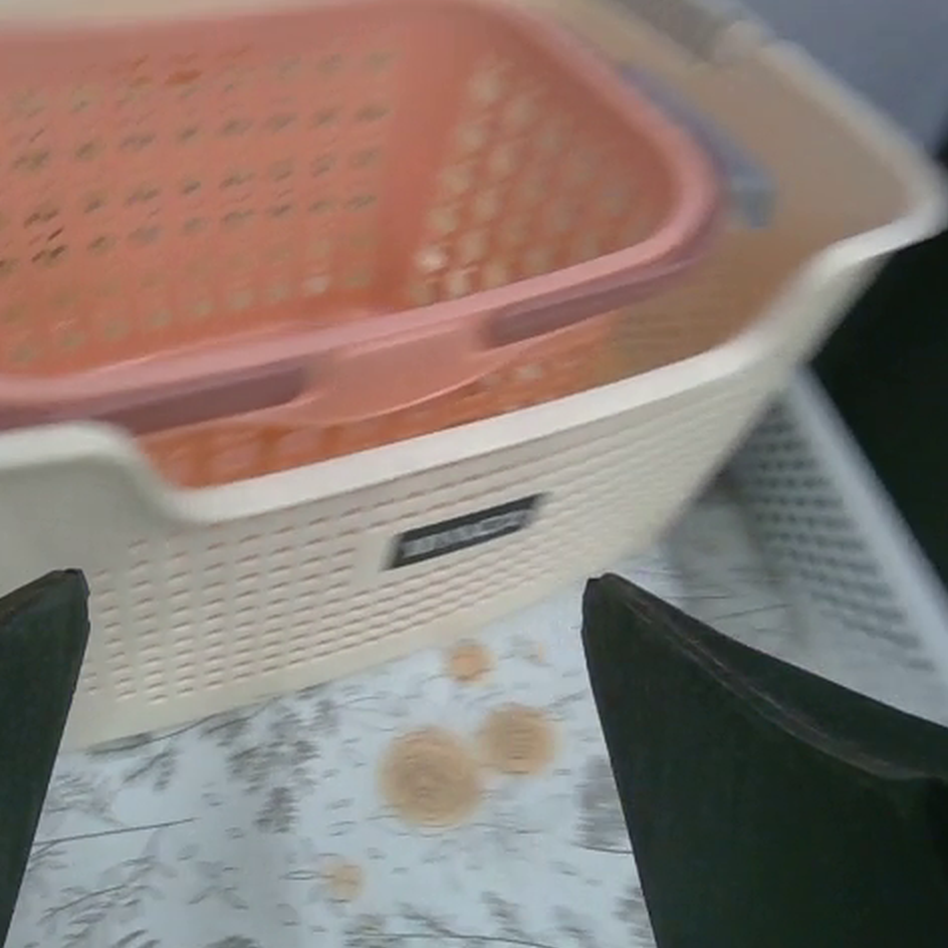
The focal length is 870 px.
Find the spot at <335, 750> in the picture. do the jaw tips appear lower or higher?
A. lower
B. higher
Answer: B
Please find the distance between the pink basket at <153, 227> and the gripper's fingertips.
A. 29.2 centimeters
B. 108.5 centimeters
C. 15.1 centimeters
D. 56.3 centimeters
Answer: A
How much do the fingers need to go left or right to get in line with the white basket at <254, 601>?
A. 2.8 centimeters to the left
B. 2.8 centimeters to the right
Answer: A
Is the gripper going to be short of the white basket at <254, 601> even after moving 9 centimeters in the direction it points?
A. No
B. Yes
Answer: A
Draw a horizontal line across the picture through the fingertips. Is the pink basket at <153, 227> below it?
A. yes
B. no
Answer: B
